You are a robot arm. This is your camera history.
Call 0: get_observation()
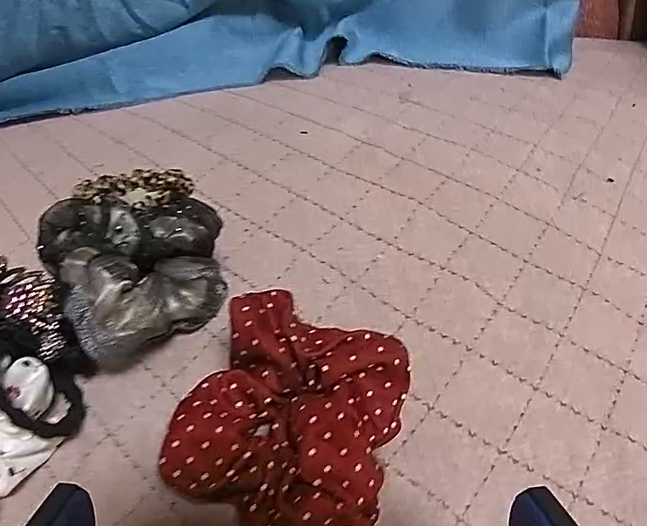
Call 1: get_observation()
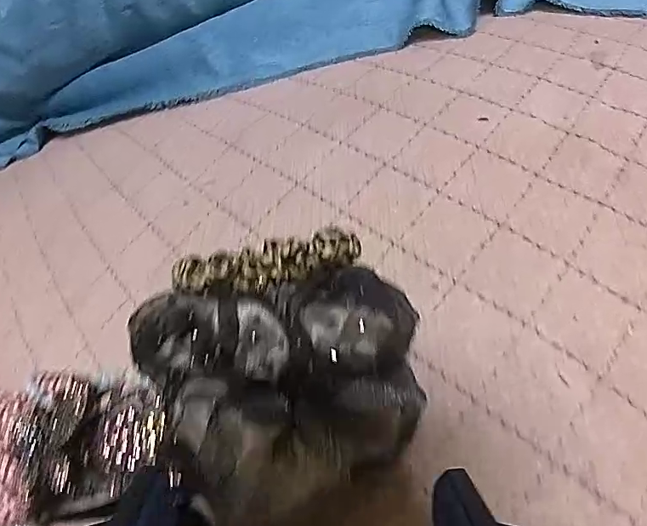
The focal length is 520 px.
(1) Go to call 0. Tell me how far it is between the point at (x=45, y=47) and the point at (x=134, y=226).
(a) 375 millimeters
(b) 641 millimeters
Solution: a
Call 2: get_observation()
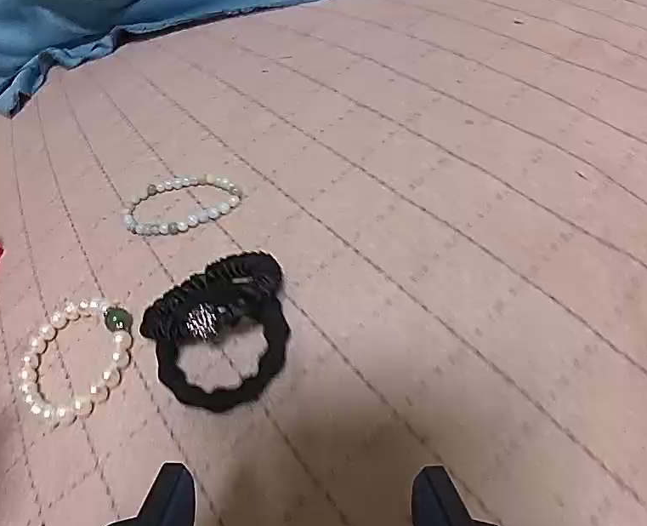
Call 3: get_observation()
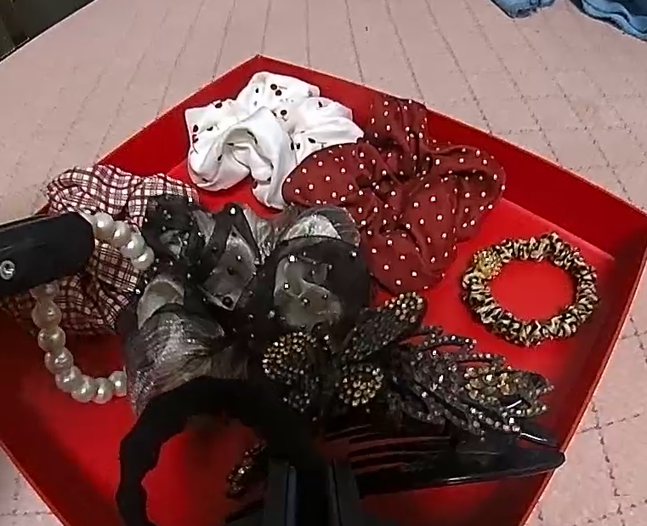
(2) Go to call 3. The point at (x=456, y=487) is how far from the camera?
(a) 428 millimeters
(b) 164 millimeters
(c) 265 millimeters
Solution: b
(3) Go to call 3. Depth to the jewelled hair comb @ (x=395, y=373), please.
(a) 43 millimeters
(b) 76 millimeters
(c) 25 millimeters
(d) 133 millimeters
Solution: d
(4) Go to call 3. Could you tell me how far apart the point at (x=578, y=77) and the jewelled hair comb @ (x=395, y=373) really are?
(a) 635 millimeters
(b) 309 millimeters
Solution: b
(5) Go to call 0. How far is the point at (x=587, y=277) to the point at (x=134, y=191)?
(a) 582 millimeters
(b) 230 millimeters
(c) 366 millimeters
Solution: b
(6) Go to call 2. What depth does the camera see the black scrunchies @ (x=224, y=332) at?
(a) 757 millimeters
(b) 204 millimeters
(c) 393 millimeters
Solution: b
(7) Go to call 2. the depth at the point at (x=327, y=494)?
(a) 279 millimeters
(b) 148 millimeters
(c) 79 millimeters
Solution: b
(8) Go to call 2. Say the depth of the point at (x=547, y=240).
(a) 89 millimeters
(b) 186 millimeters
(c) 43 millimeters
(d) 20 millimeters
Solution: b
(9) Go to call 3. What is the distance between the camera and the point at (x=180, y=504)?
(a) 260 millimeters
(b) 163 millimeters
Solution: b
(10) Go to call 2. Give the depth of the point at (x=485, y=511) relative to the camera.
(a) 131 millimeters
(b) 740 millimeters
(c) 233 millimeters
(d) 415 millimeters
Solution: a
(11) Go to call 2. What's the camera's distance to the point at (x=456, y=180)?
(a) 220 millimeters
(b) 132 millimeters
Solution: a
